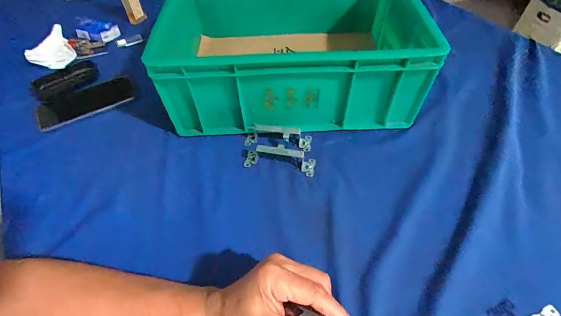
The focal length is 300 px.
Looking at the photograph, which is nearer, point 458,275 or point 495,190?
point 458,275

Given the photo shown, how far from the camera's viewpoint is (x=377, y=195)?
42.7 centimetres

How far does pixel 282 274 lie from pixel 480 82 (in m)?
0.524

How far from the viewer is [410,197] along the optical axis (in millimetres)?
421

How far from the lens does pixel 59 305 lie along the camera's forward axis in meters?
0.285

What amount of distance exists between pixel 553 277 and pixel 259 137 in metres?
0.410

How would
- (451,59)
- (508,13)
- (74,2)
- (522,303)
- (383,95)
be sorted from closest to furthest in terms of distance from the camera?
(522,303), (383,95), (451,59), (74,2), (508,13)

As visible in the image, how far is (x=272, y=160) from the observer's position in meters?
0.457

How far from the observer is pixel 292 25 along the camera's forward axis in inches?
32.05

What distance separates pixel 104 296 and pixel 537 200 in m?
0.530

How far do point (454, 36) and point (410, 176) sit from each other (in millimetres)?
404

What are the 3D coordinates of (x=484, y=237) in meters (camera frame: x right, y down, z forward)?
(0.253, 0.099, 0.375)

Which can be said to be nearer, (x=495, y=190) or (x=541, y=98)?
(x=495, y=190)

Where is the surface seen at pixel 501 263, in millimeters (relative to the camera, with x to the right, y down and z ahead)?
(260, 124, 355)

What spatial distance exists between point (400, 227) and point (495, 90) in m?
0.341

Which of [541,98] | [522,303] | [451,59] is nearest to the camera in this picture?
[522,303]

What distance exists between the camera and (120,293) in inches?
11.55

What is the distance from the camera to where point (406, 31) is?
50.7 cm

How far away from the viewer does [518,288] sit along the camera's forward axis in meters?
0.338

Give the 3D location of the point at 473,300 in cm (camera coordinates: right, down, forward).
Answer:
(21.1, 15.6, 33.1)

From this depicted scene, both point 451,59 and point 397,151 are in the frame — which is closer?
point 397,151

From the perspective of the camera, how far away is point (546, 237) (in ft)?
1.227

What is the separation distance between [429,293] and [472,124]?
30.2cm
